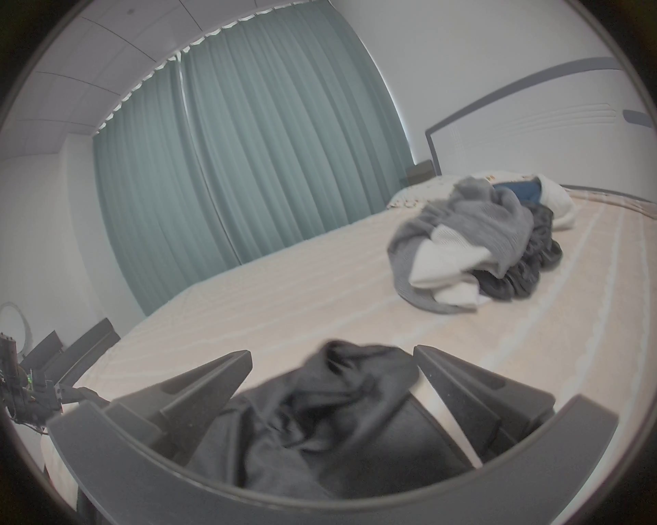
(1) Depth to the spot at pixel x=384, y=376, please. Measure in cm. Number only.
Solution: 11.4
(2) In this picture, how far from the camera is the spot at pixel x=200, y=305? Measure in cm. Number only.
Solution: 57.1
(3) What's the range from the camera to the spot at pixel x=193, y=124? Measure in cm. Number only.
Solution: 106.0
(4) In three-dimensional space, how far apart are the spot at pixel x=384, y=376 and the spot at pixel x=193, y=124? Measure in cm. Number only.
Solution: 201.3
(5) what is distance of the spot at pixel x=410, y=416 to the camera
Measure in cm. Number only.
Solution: 9.6
